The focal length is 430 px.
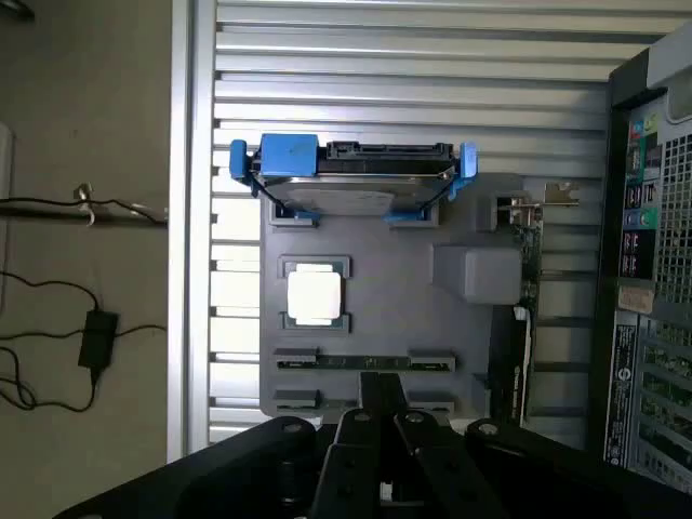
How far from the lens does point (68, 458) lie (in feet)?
4.180

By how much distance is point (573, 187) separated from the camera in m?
0.230

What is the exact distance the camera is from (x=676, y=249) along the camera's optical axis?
281 millimetres

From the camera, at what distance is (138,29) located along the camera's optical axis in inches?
47.60

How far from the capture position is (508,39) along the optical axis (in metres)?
0.353

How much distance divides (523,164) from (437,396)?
20.8cm

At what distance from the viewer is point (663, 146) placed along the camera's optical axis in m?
0.294

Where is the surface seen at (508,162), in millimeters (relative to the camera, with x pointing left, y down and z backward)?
(-138, -86, -358)

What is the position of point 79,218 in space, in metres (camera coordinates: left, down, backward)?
(0.327, -0.056, -0.520)

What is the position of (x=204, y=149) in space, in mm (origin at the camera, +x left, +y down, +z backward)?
(119, -98, -361)

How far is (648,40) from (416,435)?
411 mm

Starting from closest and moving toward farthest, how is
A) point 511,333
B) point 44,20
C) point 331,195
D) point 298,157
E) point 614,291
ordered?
point 298,157 → point 331,195 → point 511,333 → point 614,291 → point 44,20

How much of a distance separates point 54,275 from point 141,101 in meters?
0.571

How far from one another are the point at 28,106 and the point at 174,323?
1275 mm

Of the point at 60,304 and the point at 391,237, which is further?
the point at 60,304

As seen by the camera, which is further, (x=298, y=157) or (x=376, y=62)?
(x=376, y=62)

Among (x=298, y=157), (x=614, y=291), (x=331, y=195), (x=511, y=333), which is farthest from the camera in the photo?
(x=614, y=291)

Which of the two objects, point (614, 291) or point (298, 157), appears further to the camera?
point (614, 291)

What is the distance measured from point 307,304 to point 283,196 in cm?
11.4

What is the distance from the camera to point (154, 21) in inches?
47.47

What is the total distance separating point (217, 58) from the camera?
35.8 centimetres

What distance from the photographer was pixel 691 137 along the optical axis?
10.66 inches

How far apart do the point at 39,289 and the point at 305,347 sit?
1.254m
